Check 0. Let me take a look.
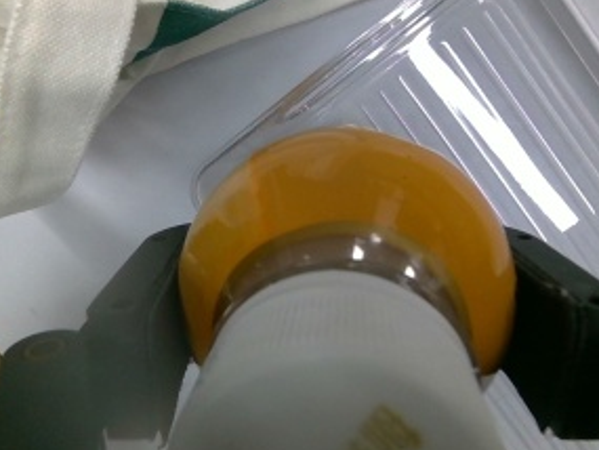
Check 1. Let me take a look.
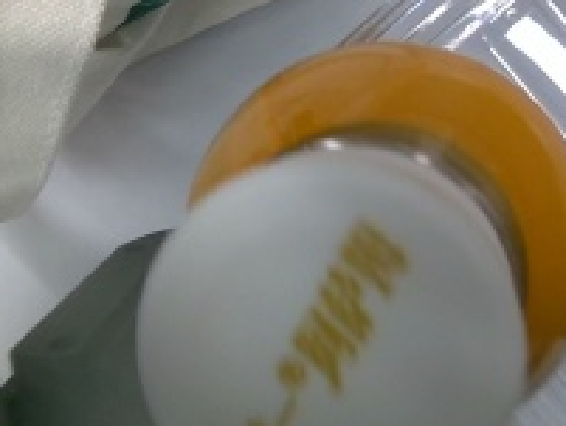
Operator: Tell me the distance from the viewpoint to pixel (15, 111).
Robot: about 0.123 m
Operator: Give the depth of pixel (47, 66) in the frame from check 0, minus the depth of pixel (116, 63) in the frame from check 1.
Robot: -0.064 m
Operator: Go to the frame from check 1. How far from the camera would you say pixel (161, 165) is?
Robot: about 0.232 m
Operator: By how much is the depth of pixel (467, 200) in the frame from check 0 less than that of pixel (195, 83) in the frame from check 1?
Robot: 0.146 m
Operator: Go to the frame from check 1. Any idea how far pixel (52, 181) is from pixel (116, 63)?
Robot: about 0.095 m
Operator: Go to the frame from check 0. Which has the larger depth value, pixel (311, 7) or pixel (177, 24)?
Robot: pixel (311, 7)
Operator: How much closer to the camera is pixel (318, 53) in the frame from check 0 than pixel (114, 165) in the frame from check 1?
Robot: 0.032 m
